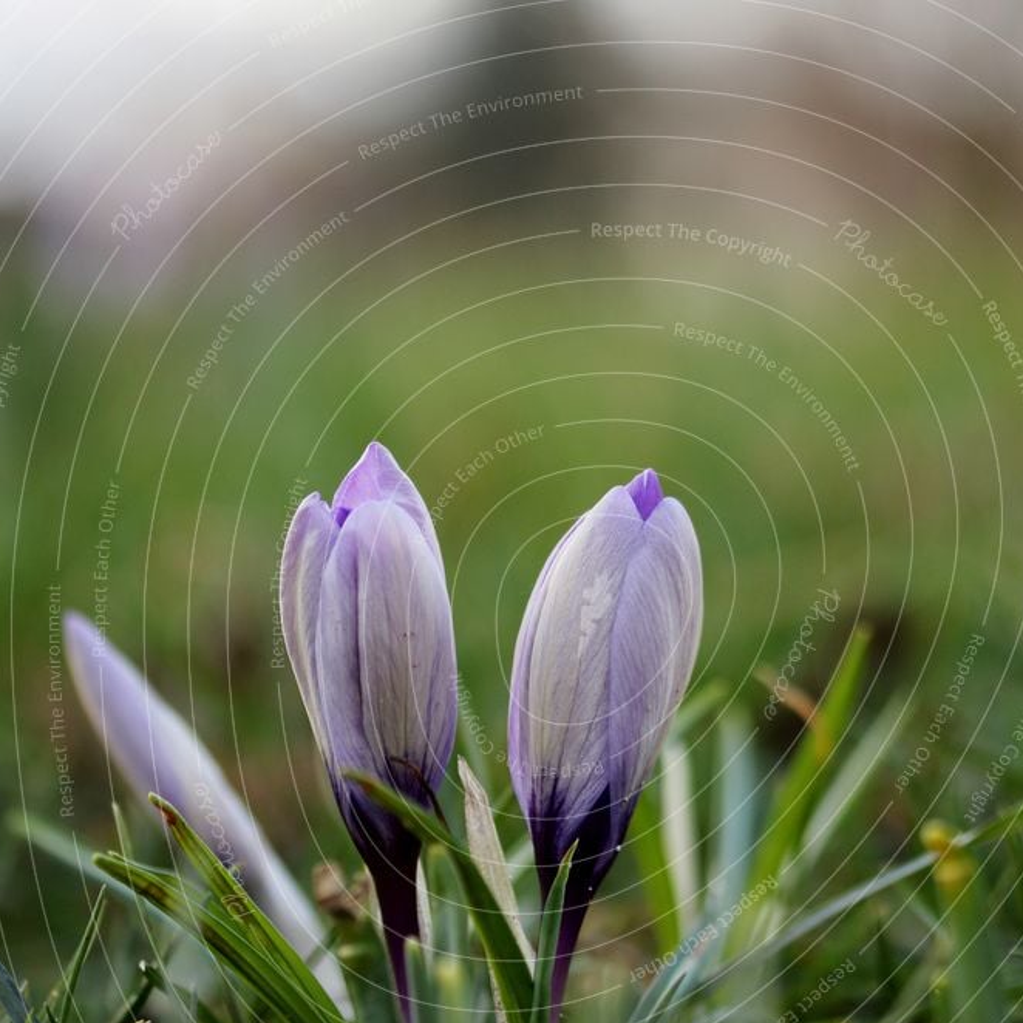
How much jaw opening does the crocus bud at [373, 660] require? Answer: 0.9 inches.
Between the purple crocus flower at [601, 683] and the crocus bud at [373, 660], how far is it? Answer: 1.3 inches.
